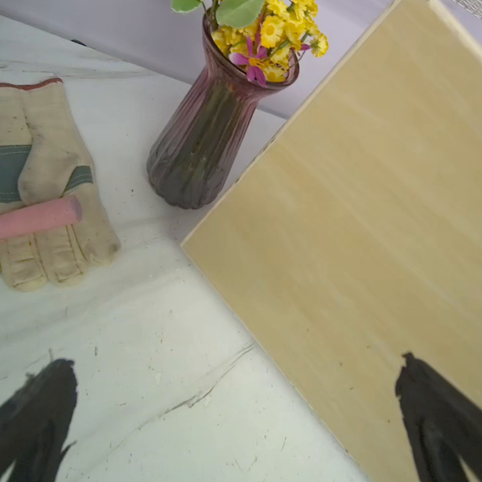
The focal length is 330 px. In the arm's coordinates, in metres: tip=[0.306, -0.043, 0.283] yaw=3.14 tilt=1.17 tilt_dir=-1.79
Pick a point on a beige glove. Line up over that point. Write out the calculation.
Beige glove: at (16, 159)
Where the gripper would land: (107, 434)
Offset right in the image ≈ -0.150 m
Offset up in the image ≈ 0.225 m
Image right, in the arm's axes = (cos(yaw), sin(yaw)) = (cos(3.14), sin(3.14)) = (-1.000, 0.002)
Image up, in the arm's axes = (-sin(yaw), cos(yaw)) = (-0.002, -1.000)
Move = offset right × image right + offset up × image up = -0.150 × (-1.000, 0.002) + 0.225 × (-0.002, -1.000) = (0.150, -0.225) m
Goal = tip + move = (0.306, -0.043) + (0.150, -0.225) = (0.456, -0.268) m
Distance to move = √(0.150² + (-0.225)²) = 0.270 m
Lined up already (within 0.02 m)? 0.270 ≥ 0.02, so no
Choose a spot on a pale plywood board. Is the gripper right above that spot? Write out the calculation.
Pale plywood board: at (420, 226)
Where the gripper would land: (107, 434)
Offset right in the image ≈ 0.125 m
Offset up in the image ≈ 0.087 m
Image right, in the arm's axes = (cos(yaw), sin(yaw)) = (cos(3.14), sin(3.14)) = (-1.000, 0.002)
Image up, in the arm's axes = (-sin(yaw), cos(yaw)) = (-0.002, -1.000)
Move = offset right × image right + offset up × image up = 0.125 × (-1.000, 0.002) + 0.087 × (-0.002, -1.000) = (-0.125, -0.087) m
Goal = tip + move = (0.306, -0.043) + (-0.125, -0.087) = (0.181, -0.130) m
Distance to move = √((-0.125)² + (-0.087)²) = 0.152 m
Lined up (within 0.02 m)? 0.152 ≥ 0.02, so no
